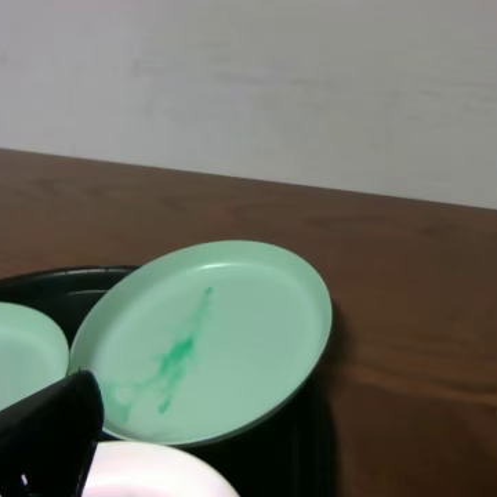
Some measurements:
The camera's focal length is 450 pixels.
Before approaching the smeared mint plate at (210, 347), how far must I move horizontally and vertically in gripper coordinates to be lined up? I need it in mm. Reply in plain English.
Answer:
Shift 75 mm left and 126 mm down.
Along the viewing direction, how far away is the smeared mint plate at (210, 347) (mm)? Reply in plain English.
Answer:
It's roughly 319 mm from the lens.
